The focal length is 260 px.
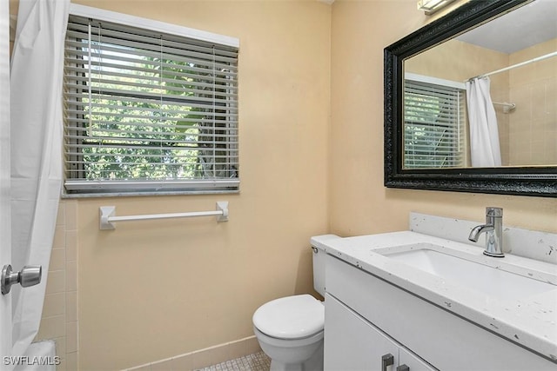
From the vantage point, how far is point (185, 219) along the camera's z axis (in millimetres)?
1503

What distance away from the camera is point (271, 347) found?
1.24 meters

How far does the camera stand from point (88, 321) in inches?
52.2

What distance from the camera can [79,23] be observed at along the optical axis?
1.29 metres

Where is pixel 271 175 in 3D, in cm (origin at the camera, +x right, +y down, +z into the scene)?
(-4, -7, 171)

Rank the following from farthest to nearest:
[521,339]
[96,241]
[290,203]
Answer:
1. [290,203]
2. [96,241]
3. [521,339]

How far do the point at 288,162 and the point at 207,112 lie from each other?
0.59 meters

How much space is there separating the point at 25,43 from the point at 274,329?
160 centimetres

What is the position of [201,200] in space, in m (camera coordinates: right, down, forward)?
(-0.45, 0.09, 1.54)

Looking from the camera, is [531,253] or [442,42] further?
[442,42]

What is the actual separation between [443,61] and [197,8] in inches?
52.4

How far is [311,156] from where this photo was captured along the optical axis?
1.83 metres

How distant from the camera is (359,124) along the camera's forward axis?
1608 mm

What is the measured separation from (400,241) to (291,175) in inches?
33.6

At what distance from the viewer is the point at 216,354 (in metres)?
1.57

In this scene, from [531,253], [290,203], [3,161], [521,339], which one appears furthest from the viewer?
[290,203]

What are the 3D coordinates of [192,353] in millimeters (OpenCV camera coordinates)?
(-498, 976, 1525)

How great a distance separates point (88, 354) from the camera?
1325 mm

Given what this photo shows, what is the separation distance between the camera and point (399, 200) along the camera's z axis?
134 centimetres

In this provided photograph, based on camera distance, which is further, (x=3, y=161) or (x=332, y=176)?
(x=332, y=176)

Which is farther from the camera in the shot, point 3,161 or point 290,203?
point 290,203

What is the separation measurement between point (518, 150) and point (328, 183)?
1090 millimetres

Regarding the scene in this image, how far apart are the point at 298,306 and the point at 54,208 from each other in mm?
1254
